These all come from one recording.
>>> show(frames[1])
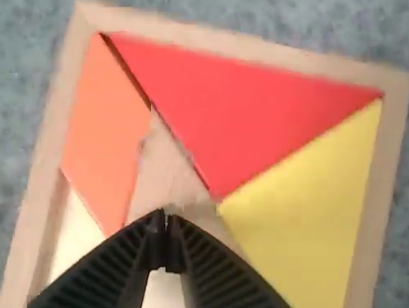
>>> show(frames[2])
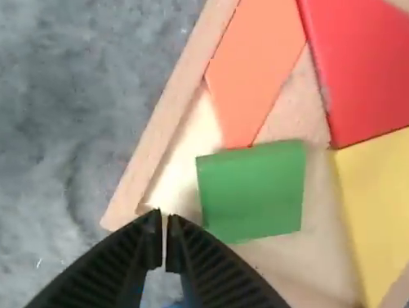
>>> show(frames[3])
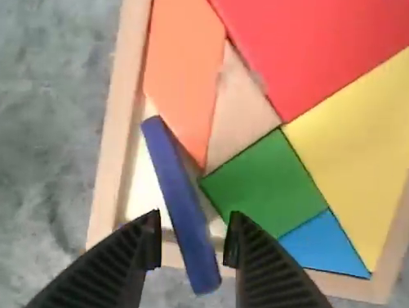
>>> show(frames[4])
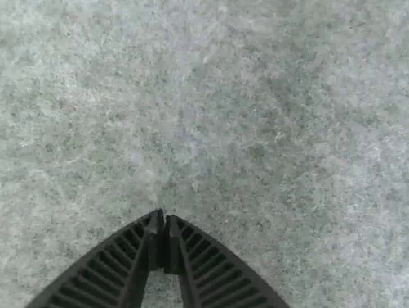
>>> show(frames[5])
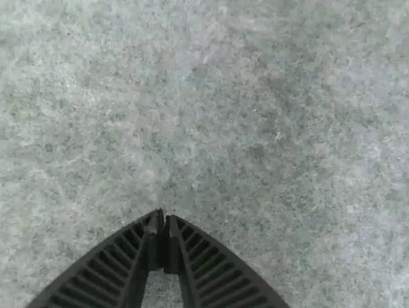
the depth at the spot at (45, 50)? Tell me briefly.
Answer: The spot at (45, 50) is at a depth of 13.3 cm.
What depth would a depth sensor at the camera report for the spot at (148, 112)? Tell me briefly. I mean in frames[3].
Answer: The spot at (148, 112) sits 14.2 cm from the camera.
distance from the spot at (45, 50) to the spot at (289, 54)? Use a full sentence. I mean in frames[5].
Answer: The distance of the spot at (45, 50) from the spot at (289, 54) is about 9.1 cm.
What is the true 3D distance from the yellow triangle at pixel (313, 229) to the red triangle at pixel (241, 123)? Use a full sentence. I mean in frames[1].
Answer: The Euclidean distance from the yellow triangle at pixel (313, 229) to the red triangle at pixel (241, 123) measures 4.5 cm.
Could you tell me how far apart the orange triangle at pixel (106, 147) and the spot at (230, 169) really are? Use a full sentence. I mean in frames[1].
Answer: The real-world distance between the orange triangle at pixel (106, 147) and the spot at (230, 169) is approximately 4.5 cm.
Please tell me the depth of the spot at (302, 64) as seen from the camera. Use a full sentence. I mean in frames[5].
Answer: The image puts the spot at (302, 64) at a depth of 14.5 cm.
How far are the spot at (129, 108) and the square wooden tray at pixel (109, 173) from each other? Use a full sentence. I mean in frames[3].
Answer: Between the spot at (129, 108) and the square wooden tray at pixel (109, 173), the distance is 2.6 cm.
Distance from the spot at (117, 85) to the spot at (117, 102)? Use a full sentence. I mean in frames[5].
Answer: Going straight from the spot at (117, 102) to the spot at (117, 85) covers 0.7 cm.
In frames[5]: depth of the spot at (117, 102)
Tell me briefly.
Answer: The spot at (117, 102) sits 13.4 cm from the camera.
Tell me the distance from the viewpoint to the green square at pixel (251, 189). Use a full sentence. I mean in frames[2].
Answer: The scene depth at the green square at pixel (251, 189) is 13.6 cm.
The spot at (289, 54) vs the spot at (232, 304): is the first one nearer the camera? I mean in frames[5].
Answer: no
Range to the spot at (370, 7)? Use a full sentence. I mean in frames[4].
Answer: From where the picture was taken, the spot at (370, 7) is about 15.1 cm away.
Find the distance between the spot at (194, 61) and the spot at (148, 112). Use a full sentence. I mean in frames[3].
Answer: The 3D distance between the spot at (194, 61) and the spot at (148, 112) comes to 2.6 cm.
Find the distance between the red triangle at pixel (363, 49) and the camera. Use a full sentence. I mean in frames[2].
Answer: The estimated depth of the red triangle at pixel (363, 49) from the camera is 13.4 cm.
